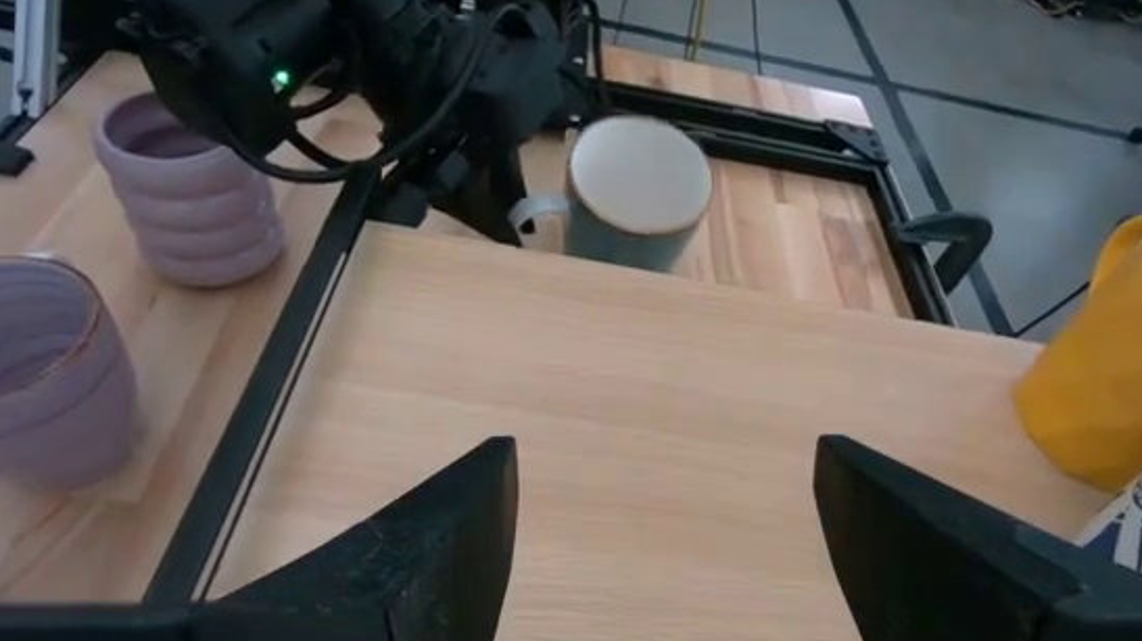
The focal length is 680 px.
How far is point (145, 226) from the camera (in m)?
0.414
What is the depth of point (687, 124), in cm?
70.1
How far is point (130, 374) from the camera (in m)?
0.354
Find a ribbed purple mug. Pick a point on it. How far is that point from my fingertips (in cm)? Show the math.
Where the fingertips would meet: pixel (675, 458), depth ≈ 10.9 cm
Ribbed purple mug: pixel (42, 389), depth ≈ 29.5 cm
Ahead = object depth - fingertip depth = 29.5 - 10.9 = 18.6 cm
Right of the fingertips ≈ -26.0 cm
Down from the fingertips ≈ 0.2 cm
Total distance = sqrt(ahead^2 + right^2 + down^2) = sqrt(18.6^2 + (-26.0)^2 + 0.2^2) = 32.0 cm
